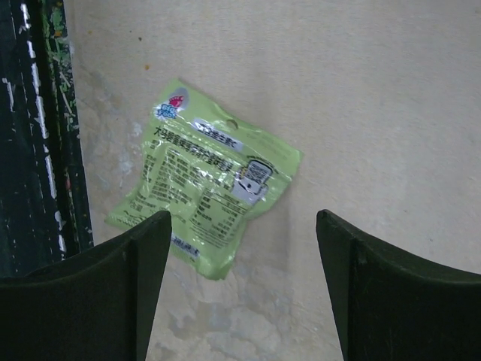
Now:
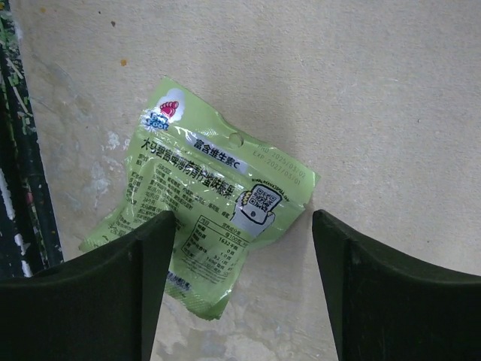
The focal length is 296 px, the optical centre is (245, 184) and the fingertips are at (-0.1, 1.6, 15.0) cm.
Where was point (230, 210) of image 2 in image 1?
[229, 183]
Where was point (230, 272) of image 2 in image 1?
[232, 238]
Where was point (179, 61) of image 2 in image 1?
[189, 64]
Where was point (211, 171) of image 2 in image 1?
[212, 151]
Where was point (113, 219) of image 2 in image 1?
[133, 196]
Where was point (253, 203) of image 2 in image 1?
[249, 177]
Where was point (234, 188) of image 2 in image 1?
[233, 165]
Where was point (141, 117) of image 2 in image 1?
[154, 108]
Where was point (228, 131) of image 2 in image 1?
[225, 118]
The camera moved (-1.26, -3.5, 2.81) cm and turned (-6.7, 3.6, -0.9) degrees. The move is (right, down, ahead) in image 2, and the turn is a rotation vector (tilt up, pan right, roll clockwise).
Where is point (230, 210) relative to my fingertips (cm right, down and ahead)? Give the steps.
Same point in image 1: (229, 183)
Lens distortion: small
With the camera's turn undone = (229, 183) rotated by (6.7, -3.6, 0.9) degrees = (210, 148)
Parallax in y = 148 - 210 = -62 px
Pixels from centre = 148 - 184 = -36 px
Depth = (focal length * move down - pixels from centre * move ahead) / parallax = (296 * (-3.5) - (-36) * 2.81) / (-62) = (-1036 - (-101.16)) / (-62) = -934.84 / (-62) = 15.1 cm
Right of the camera = (x - centre x) * depth / focal length = (230 - 245) * 15.1 / 296 = -0.8 cm
Down from the camera = (y - centre y) * depth / focal length = (210 - 184) * 15.1 / 296 = 1.3 cm
Offset = (right, down, depth) - fingertips = (-0.8, 1.3, 15.1) - (-0.1, 1.6, 15.0) = (-0.7, -0.3, 0.1) cm
Would closing now pinch that exact spot? yes
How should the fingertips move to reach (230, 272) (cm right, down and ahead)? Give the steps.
Same point in image 1: (232, 238)
Lens distortion: small
With the camera's turn undone = (232, 238) rotated by (6.7, -3.6, 0.9) degrees = (213, 203)
Parallax in y = 203 - 272 = -69 px
Pixels from centre = 203 - 184 = 19 px
Depth = (focal length * move down - pixels from centre * move ahead) / parallax = (296 * (-3.5) - 19 * 2.81) / (-69) = (-1036 - 53.39) / (-69) = -1089.39 / (-69) = 15.8 cm
Right of the camera = (x - centre x) * depth / focal length = (230 - 245) * 15.8 / 296 = -0.8 cm
Down from the camera = (y - centre y) * depth / focal length = (272 - 184) * 15.8 / 296 = 4.7 cm
Offset = (right, down, depth) - fingertips = (-0.8, 4.7, 15.8) - (-0.1, 1.6, 15.0) = (-0.7, 3.1, 0.8) cm
Would closing now pinch that exact spot? no
